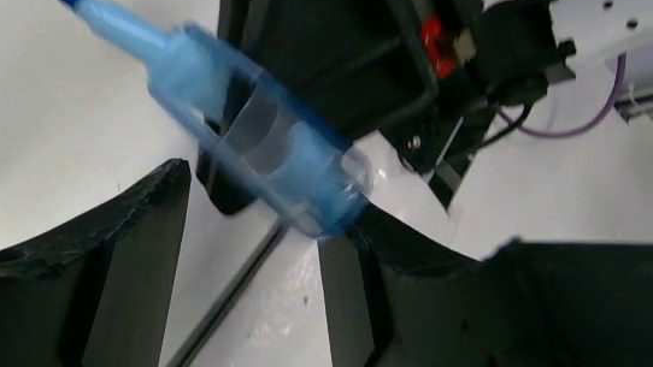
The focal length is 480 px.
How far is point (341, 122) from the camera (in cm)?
15.9
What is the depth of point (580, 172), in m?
0.592
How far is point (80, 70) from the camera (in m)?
0.353
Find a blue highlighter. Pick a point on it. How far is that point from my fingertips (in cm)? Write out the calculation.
Where the fingertips would meet: pixel (248, 174), depth: about 14.9 cm
Blue highlighter: pixel (276, 147), depth: about 11.2 cm
Forward = object depth - fingertip depth = 11.2 - 14.9 = -3.7 cm
Right of the fingertips: about 0.8 cm
Down from the fingertips: about -1.0 cm
Total distance = sqrt(forward^2 + right^2 + down^2) = sqrt((-3.7)^2 + 0.8^2 + (-1.0)^2) = 3.9 cm
